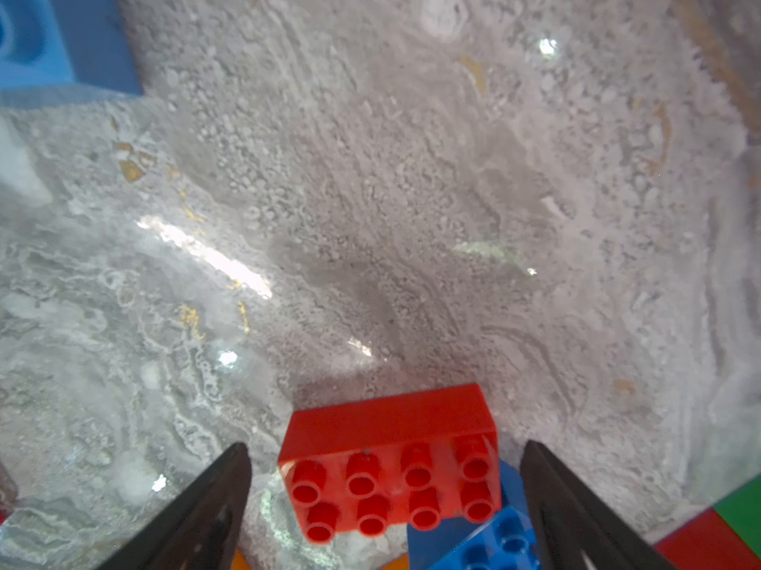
Operator: Camera view: the blue brick at (x=25, y=54) left or right of the gripper?
Robot: left
Operator: in gripper frame, up/down to the blue brick at (x=25, y=54)? [centimeters]
Robot: up 9.6 cm
